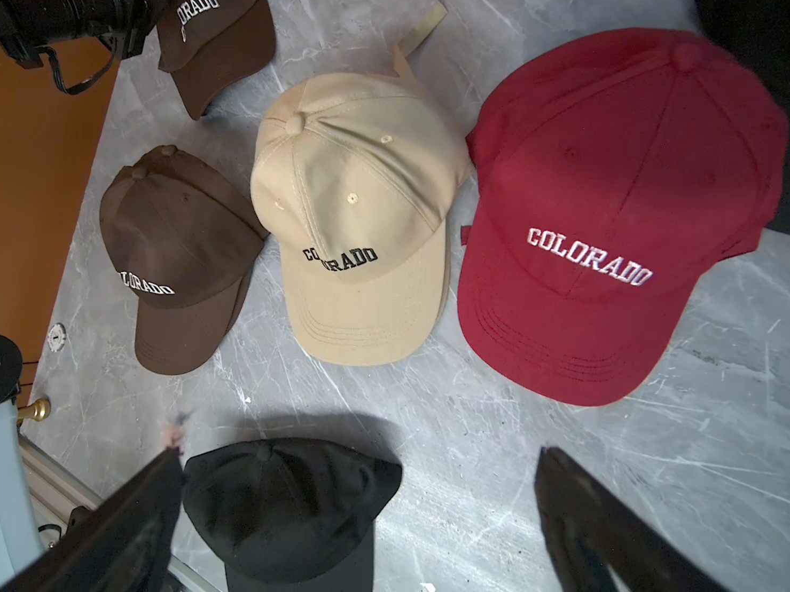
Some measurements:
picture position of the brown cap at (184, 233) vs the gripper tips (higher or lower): higher
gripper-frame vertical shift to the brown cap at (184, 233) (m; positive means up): -0.046
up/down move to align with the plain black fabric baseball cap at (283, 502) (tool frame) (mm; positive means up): -224
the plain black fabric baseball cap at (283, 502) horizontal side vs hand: left
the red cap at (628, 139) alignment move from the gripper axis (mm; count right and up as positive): (155, 55)
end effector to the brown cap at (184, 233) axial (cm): 27.0
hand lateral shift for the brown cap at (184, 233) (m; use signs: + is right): -0.178
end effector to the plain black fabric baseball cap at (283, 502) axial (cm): 13.0
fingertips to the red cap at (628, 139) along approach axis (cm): 15.5
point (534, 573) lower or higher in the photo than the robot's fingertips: lower
